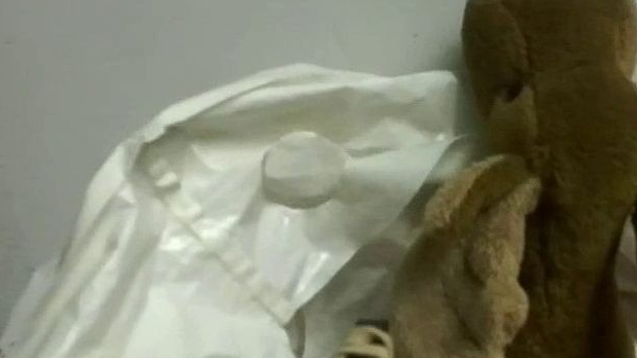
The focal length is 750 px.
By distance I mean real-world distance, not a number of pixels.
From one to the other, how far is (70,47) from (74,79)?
0.010 metres

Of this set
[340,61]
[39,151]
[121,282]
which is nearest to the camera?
[121,282]

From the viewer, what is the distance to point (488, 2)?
0.196m

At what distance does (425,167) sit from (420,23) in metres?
0.057

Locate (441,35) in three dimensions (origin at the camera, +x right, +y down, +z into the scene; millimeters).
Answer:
(38, -44, 231)

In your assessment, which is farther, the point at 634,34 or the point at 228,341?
the point at 634,34

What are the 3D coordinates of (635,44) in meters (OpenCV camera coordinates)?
(0.084, -0.036, 0.194)

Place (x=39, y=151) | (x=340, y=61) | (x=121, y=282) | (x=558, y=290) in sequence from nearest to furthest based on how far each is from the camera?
(x=121, y=282) < (x=558, y=290) < (x=340, y=61) < (x=39, y=151)

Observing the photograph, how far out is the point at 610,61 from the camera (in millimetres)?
183

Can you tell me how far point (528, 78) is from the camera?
0.608ft

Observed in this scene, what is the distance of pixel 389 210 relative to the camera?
19.8 cm

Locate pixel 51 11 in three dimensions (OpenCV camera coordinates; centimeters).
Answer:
(-8.1, -5.1, 26.0)

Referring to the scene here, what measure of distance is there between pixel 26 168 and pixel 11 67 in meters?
0.034

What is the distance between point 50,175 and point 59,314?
14.1 cm

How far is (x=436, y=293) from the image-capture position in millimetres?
184

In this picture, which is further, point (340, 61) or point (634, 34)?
point (340, 61)

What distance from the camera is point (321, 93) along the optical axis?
185mm

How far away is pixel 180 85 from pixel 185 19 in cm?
2.1

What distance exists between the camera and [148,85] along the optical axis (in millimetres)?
260

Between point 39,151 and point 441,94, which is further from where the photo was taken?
point 39,151

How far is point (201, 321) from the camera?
6.59 inches

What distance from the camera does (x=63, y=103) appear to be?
26.9 cm

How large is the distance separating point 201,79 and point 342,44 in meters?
0.048
